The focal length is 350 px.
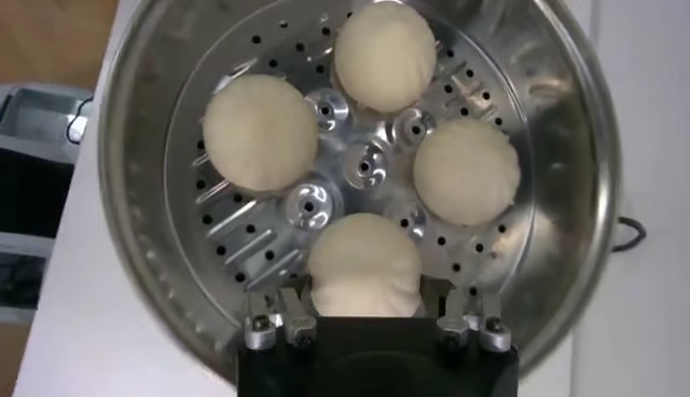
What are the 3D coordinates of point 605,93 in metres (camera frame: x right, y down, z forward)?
(0.157, -0.065, 0.214)

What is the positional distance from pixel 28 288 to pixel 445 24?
101.6 cm

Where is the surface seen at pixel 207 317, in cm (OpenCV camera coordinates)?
(-8.2, 6.8, 20.5)

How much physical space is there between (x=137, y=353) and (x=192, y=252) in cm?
20.5

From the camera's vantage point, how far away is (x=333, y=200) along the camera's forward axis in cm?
25.5

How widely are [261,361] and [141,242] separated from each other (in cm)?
9.5

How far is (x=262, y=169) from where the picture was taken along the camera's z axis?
22.6cm

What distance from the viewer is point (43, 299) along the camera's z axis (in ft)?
1.163

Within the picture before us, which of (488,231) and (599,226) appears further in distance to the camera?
(488,231)

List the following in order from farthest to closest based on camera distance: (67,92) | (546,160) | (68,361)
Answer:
1. (67,92)
2. (68,361)
3. (546,160)

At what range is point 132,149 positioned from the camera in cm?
19.3

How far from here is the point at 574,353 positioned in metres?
0.418

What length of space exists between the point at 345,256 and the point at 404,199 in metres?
0.067

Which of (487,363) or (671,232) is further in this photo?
(671,232)

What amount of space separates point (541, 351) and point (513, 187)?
0.338ft

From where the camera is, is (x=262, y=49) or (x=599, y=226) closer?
(x=599, y=226)

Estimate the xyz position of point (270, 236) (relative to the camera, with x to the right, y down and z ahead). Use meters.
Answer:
(-0.056, 0.026, 0.248)

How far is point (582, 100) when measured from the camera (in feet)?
0.718

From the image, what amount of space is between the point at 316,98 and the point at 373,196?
8.4 cm

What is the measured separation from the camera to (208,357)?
7.00 inches

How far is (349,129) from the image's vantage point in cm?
26.4

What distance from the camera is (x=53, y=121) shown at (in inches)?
35.17

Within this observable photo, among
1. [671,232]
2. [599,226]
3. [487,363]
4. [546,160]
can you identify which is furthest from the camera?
[671,232]
